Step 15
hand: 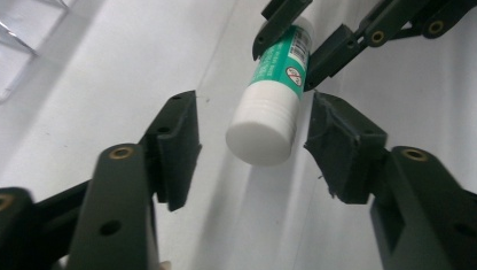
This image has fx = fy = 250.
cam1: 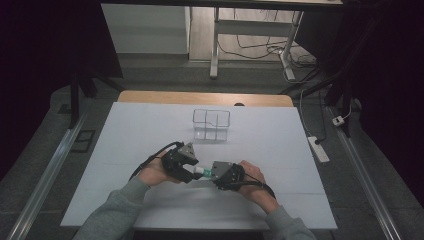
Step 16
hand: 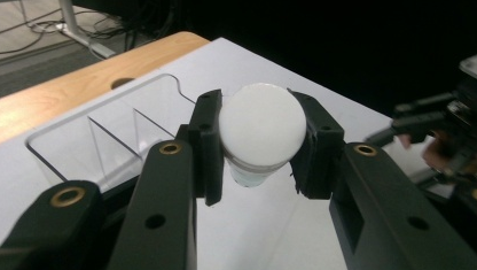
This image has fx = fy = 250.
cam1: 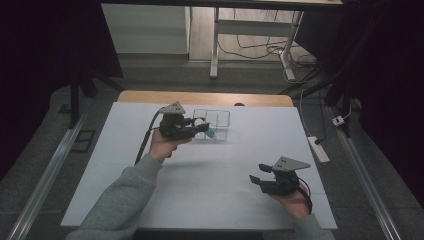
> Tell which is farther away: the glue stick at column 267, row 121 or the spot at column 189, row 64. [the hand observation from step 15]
The spot at column 189, row 64.
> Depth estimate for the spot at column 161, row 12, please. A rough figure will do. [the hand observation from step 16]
62 inches.
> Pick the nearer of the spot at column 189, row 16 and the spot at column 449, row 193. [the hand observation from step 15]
The spot at column 449, row 193.
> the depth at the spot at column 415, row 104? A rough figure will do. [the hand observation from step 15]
7 inches.
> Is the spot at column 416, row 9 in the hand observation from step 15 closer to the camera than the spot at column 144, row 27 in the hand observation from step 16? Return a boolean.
True
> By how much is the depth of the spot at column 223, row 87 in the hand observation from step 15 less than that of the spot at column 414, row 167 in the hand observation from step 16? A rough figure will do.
8 inches.
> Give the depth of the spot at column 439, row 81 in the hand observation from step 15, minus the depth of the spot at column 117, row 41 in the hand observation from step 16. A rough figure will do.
-58 inches.
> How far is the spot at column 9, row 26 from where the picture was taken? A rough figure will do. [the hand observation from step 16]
58 inches.
